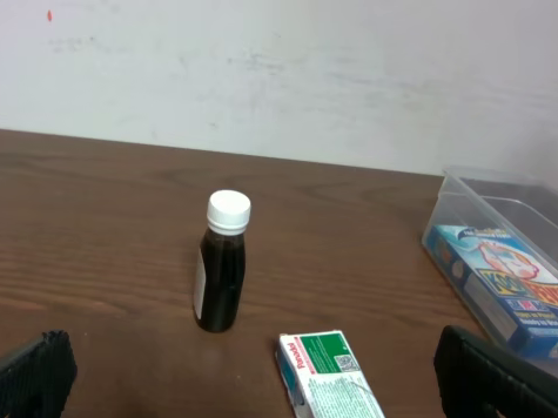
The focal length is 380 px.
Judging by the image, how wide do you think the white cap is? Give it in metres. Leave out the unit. 0.028
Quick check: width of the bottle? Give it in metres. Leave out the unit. 0.034
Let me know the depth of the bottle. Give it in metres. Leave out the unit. 0.276
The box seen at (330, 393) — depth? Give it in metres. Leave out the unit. 0.241
